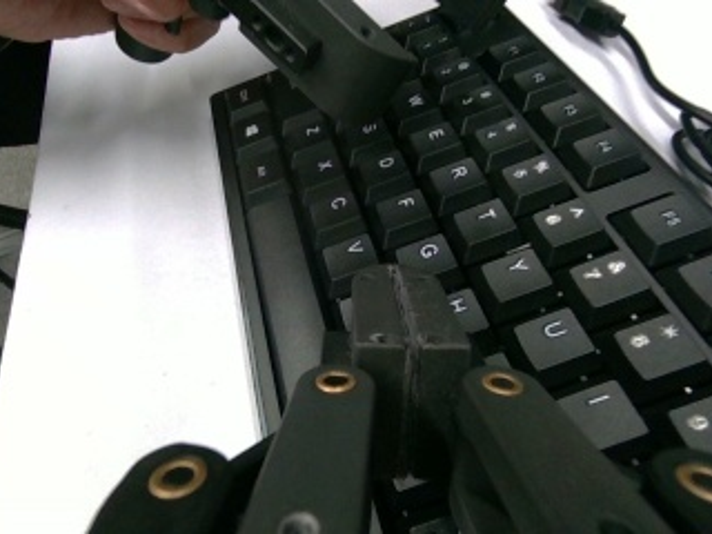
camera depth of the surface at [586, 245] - 126 mm
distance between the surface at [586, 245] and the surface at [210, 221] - 129 mm
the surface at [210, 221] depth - 183 mm
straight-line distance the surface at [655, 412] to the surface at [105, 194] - 208 mm
